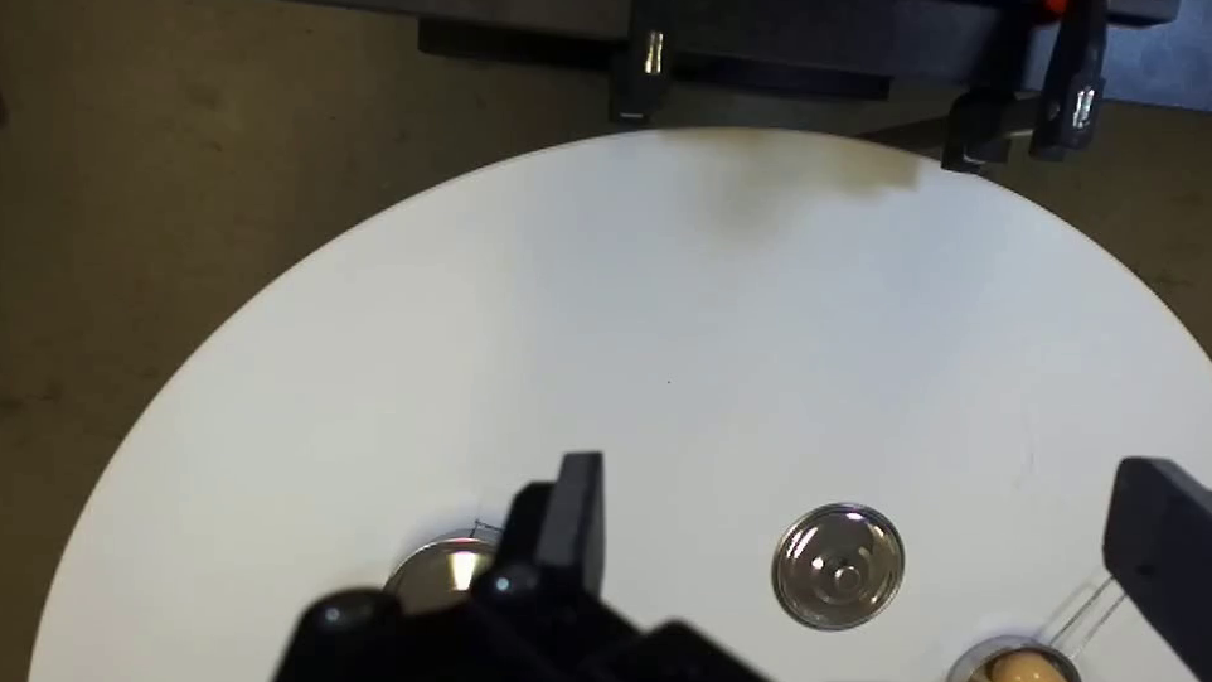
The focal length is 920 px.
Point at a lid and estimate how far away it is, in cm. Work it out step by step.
Pixel: (837, 557)
Edges: (772, 566), (902, 566)
Apparent size = 902 − 772 = 130 px
True size ≈ 9.2 cm
Distance = focal length × true size ÷ apparent size = 920 × 9.2 ÷ 130 = 65.1 cm
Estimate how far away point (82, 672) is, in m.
0.597
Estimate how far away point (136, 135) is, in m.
1.343
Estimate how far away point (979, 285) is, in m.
0.618
